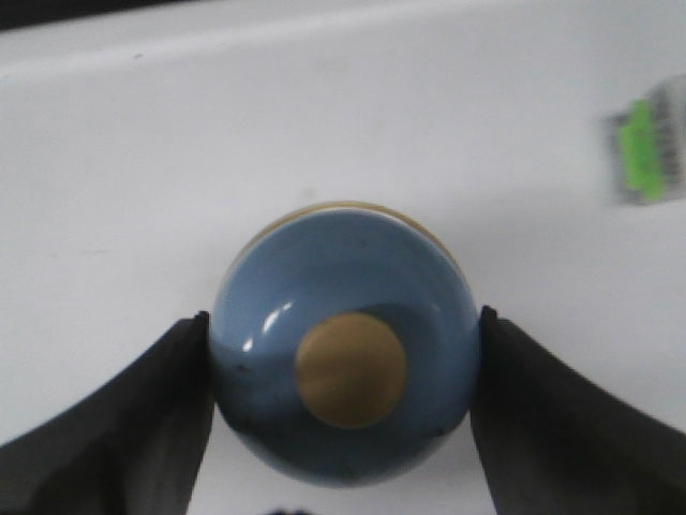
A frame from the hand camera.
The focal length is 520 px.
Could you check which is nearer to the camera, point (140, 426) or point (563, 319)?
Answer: point (140, 426)
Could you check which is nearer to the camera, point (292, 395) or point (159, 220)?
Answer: point (292, 395)
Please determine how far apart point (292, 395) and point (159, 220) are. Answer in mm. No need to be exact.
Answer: 131 mm
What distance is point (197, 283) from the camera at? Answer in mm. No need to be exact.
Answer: 202 mm
